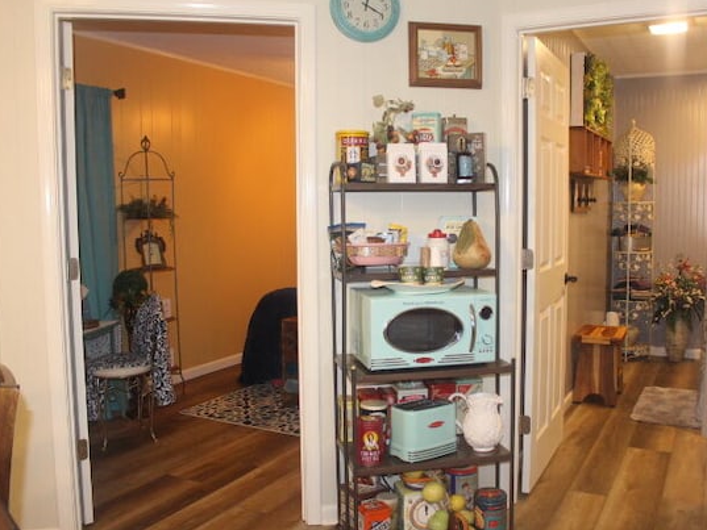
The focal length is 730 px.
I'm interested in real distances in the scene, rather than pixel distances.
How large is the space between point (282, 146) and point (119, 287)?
2.65 m

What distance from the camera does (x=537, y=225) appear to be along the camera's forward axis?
3182 millimetres

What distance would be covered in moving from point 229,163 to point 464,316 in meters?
3.92

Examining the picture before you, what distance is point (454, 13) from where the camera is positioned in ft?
9.52

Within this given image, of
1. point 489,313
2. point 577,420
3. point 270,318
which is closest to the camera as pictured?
point 489,313

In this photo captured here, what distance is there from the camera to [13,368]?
9.23 feet

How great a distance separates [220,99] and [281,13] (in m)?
3.25

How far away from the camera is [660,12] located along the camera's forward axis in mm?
2651

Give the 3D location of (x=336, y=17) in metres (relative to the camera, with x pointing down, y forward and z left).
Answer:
(-0.97, 2.83, 0.07)

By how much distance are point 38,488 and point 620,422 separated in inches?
127

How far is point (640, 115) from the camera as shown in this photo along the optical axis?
20.6 ft

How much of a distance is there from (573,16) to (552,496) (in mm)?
2062

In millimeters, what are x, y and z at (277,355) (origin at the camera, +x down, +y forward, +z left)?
(665, 5328, 559)

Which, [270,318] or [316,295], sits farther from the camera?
[270,318]

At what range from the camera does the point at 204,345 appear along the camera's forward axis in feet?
19.0

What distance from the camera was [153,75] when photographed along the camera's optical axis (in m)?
5.24

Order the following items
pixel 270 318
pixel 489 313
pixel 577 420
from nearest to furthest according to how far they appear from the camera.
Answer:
pixel 489 313 → pixel 577 420 → pixel 270 318

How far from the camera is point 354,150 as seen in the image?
2641 mm

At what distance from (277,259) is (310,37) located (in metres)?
4.13

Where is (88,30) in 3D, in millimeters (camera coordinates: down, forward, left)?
(-1473, 4601, 1663)

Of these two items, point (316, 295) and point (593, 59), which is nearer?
point (316, 295)

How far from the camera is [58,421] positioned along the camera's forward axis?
2.84 meters

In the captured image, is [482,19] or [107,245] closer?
[482,19]
